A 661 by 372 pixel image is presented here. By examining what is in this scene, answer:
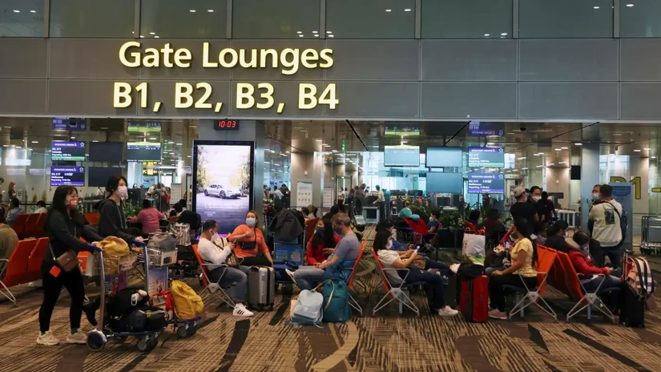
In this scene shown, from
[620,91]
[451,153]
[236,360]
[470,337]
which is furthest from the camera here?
[451,153]

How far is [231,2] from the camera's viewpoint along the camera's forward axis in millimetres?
11930

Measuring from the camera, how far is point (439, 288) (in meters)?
7.29

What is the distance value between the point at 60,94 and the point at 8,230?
4.48 metres

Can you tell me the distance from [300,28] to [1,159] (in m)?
14.0

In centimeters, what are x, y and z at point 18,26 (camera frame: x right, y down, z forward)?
(-689, -353, 1203)

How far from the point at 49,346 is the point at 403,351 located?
145 inches

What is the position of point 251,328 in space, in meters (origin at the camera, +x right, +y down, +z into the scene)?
(-0.94, 1.71, 6.56)

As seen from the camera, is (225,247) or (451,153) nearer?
(225,247)

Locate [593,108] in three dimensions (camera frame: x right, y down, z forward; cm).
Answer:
(547, -161, 1134)

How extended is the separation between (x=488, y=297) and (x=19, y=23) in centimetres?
1134

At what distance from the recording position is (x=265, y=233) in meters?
12.0

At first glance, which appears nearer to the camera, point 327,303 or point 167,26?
point 327,303

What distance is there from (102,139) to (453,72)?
1012 cm

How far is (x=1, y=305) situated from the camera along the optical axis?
7602mm

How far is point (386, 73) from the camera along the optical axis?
1162 cm

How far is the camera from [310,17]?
38.9ft

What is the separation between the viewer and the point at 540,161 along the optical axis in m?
18.1

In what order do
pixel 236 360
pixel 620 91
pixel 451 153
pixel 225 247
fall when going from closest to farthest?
pixel 236 360, pixel 225 247, pixel 620 91, pixel 451 153

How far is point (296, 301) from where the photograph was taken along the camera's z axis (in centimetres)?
690

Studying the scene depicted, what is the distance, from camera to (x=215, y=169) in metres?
11.7

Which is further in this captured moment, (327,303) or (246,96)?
(246,96)

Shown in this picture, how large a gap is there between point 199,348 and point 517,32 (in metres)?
9.28
